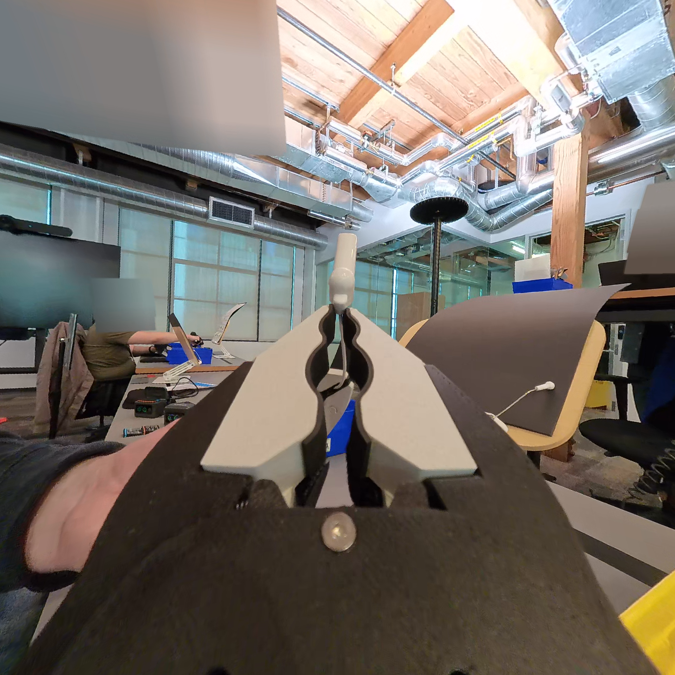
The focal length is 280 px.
Is the spot at [499, 191] more remote from the camera than the curved black board at [511, 350]? Answer yes or no.
=> Yes.
Which of the desk at [120, 416] and the spot at [76, 186] is at the greater distance from the camera?
=> The spot at [76, 186].
Tell me the distance between the camera and the spot at [502, 297]. (Unit: meters)
=> 0.62 m.
